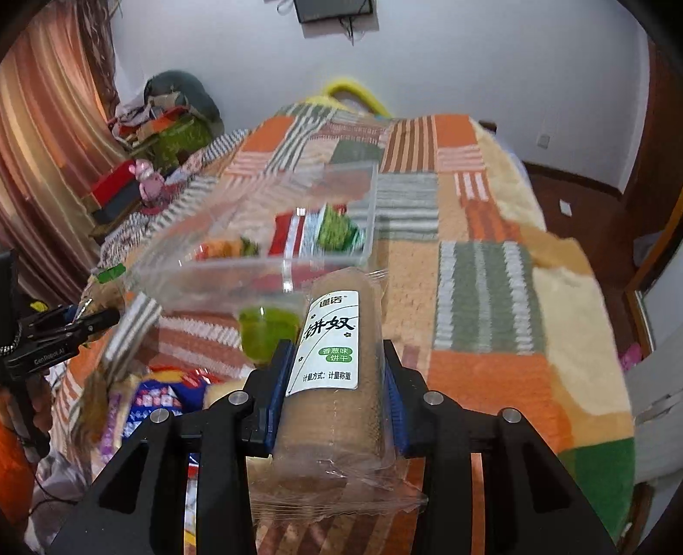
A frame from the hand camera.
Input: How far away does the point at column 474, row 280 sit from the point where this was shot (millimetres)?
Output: Approximately 224 millimetres.
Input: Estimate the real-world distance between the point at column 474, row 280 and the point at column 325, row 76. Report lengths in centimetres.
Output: I'd say 153.7 centimetres.
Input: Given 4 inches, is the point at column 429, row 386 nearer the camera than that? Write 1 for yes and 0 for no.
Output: 0
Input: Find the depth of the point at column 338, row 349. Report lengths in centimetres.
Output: 9.6 centimetres.
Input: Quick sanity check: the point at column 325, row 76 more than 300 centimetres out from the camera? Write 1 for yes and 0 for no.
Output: 0
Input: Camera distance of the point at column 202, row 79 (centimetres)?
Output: Maybe 123.3 centimetres.
